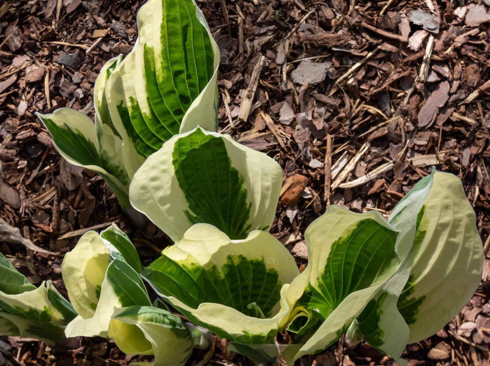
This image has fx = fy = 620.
The real-world length of the small stone seen at (310, 72) comes to approximately 3.3 cm.
The real-world length of the wood chip seen at (293, 189) comes to approximately 2.7 cm.
The small stone seen at (310, 72) is approximately 2.1 cm in width.
The wood chip seen at (293, 189) is approximately 1.6 cm in width.
The distance of the small stone seen at (310, 72) from the wood chip seen at (293, 189) is about 10.3 cm.
